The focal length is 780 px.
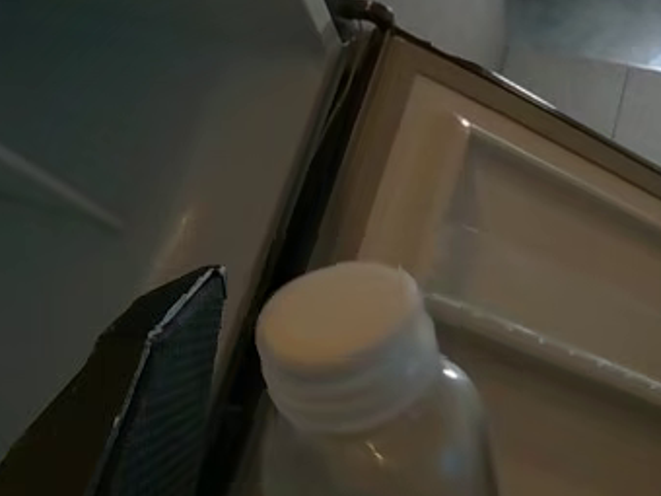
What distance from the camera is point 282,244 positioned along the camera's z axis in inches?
22.43

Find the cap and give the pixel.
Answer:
[343, 343]

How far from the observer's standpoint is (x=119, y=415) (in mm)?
75

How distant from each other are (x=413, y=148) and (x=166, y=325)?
1.646 feet

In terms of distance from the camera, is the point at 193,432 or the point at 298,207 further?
the point at 298,207

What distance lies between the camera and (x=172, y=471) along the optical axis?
85 mm

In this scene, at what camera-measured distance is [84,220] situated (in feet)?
1.952

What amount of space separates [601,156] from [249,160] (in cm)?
29.5

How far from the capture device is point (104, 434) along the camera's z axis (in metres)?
0.073

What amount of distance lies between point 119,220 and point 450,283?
25.4 cm

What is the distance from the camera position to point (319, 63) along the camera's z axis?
60.3cm

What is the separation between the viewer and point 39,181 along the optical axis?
51.1cm

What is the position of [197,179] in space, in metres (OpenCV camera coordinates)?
(-0.100, -0.053, 0.606)

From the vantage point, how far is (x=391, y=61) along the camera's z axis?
23.05 inches

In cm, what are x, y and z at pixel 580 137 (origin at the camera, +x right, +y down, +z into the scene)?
(21.0, -9.3, 63.6)

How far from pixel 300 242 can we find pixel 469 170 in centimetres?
14.4
